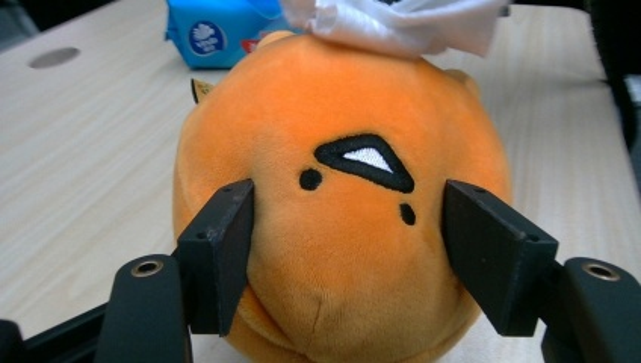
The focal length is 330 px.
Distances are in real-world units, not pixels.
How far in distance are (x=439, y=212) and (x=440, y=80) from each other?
0.140 feet

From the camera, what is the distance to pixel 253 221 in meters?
0.087

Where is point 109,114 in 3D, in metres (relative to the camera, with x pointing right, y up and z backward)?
(-0.174, 0.056, -0.269)

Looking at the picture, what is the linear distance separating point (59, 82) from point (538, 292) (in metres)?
0.406

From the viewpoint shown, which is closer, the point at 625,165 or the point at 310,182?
the point at 310,182

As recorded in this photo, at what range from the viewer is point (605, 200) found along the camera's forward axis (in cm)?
17.3

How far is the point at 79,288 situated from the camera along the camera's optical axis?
0.160 metres

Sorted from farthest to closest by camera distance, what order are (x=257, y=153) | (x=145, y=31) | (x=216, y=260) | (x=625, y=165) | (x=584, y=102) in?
(x=145, y=31), (x=584, y=102), (x=625, y=165), (x=257, y=153), (x=216, y=260)

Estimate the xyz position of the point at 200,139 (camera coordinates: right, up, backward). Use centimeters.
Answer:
(-3.5, 1.2, -9.5)

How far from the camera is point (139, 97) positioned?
0.283 metres

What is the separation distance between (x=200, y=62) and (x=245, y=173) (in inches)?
9.83

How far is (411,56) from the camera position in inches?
4.05

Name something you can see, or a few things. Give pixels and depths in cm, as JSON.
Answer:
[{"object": "wipe", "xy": [401, 23], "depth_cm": 10.9}, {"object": "plush toy", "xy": [340, 210], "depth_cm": 8.2}]

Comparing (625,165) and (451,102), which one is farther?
(625,165)

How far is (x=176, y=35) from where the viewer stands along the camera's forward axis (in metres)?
0.285

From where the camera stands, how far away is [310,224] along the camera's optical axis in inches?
3.20

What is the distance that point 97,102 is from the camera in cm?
28.3

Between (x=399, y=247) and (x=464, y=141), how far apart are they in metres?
0.039
